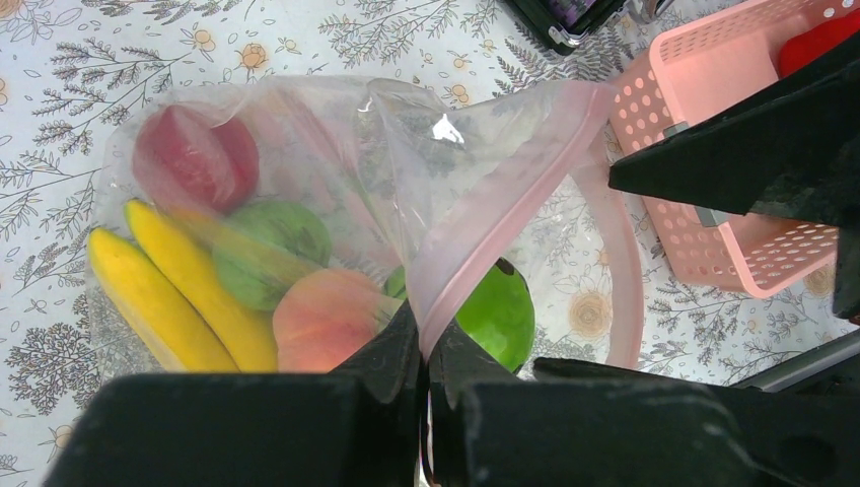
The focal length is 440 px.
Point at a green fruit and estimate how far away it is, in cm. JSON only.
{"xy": [285, 230], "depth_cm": 27.7}
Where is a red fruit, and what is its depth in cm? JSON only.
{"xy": [195, 161], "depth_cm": 26.7}
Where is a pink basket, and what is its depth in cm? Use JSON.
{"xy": [706, 65], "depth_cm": 42.0}
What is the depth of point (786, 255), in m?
0.357
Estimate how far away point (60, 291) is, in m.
0.296
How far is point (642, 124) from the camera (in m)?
0.349
